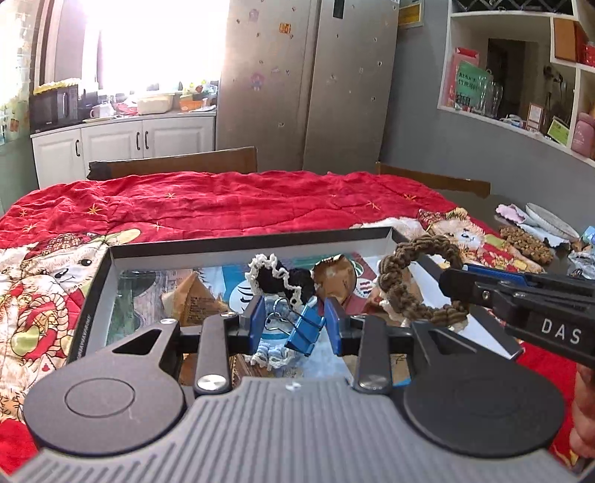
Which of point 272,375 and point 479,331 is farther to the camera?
point 479,331

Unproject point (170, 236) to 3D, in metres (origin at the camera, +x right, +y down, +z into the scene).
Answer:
(-0.153, 0.000, 0.319)

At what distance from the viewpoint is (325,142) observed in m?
1.38

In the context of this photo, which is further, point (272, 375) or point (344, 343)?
point (272, 375)

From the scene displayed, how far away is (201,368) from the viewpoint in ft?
0.22

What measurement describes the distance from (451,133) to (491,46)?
26.45 inches

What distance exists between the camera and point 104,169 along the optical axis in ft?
1.87

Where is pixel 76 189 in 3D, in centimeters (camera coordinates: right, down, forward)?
(-40.6, -8.7, 39.4)

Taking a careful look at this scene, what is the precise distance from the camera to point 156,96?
57.15 inches

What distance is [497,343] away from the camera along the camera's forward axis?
6.93 inches

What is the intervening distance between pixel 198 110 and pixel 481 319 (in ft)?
5.79

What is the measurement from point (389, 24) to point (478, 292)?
5.270 ft

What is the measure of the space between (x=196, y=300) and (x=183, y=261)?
0.08 metres

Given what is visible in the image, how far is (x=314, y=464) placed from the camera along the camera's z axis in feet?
0.12

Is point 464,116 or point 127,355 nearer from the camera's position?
point 127,355

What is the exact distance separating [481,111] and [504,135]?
0.700 feet

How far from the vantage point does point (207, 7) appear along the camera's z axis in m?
1.45

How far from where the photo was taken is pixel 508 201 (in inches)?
29.57

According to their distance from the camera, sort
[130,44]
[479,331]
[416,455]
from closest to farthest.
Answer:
[416,455] → [479,331] → [130,44]

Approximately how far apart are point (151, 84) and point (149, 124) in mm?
497

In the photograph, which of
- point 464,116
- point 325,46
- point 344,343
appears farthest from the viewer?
point 325,46

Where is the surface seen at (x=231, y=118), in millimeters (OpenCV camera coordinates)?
(-296, -561, 1213)

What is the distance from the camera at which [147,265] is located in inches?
9.49
